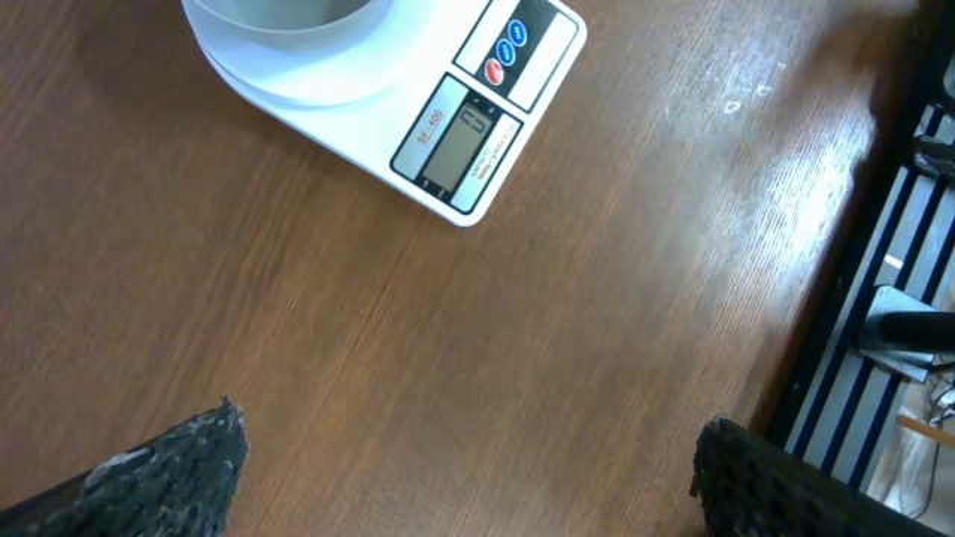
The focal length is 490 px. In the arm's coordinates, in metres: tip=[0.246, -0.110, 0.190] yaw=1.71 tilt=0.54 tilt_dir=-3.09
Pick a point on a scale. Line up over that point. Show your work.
Scale: at (464, 134)
Spot straight below the gripper: (458, 352)
Offset right in the picture ~ 0.002 m
Offset up in the picture ~ 0.129 m
Picture right, in the arm's axes = (cos(yaw), sin(yaw)) = (cos(1.71), sin(1.71)) = (-0.139, 0.990)
Picture up, in the arm's axes = (-sin(yaw), cos(yaw)) = (-0.990, -0.139)
Move = offset right * picture right + offset up * picture up = 0.002 * (-0.139, 0.990) + 0.129 * (-0.990, -0.139) = (-0.128, -0.016) m
New position = tip + move = (0.246, -0.110) + (-0.128, -0.016) = (0.118, -0.126) m
Distance to move = sqrt((-0.128)**2 + (-0.016)**2) = 0.129 m
Lined up already (within 0.02 m)? 0.129 >= 0.02, so no
